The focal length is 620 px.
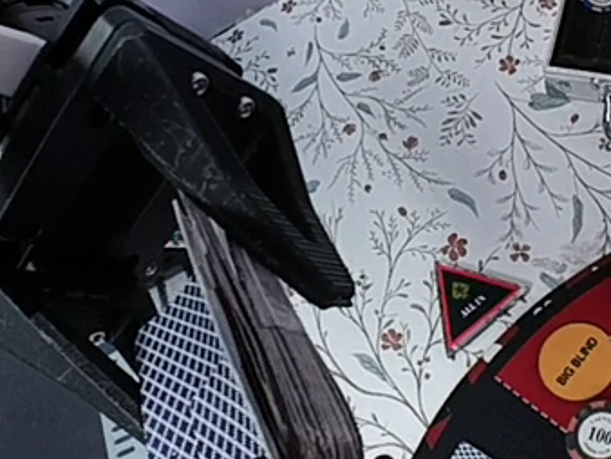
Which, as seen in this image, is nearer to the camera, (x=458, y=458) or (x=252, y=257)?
(x=252, y=257)

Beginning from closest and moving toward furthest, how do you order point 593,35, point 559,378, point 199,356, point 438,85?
point 199,356, point 559,378, point 593,35, point 438,85

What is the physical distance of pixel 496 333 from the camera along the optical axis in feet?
1.245

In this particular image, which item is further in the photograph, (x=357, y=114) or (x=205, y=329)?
(x=357, y=114)

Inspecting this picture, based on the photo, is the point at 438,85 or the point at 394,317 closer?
the point at 394,317

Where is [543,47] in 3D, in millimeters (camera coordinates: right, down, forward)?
(193, -144, 459)

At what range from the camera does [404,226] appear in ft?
1.445

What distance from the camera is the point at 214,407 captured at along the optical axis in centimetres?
12.1

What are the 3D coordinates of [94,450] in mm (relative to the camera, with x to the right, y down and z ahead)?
(-168, 180, 456)

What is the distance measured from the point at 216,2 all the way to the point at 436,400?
1.653ft

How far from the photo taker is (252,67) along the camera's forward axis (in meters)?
0.584

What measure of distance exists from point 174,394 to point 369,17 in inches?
19.23

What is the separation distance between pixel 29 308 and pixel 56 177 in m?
0.036

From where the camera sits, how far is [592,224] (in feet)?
1.252

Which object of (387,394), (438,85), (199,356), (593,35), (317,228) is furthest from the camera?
(438,85)

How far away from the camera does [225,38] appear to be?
62.2 cm

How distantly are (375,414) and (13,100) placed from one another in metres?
0.306

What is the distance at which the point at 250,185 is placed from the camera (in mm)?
138

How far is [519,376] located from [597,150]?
170 millimetres

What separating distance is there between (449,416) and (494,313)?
7.1 centimetres

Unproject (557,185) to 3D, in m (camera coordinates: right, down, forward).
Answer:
(0.175, -0.028, 0.404)

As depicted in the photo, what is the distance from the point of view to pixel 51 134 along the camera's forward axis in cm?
14.8

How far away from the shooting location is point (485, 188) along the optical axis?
0.427m
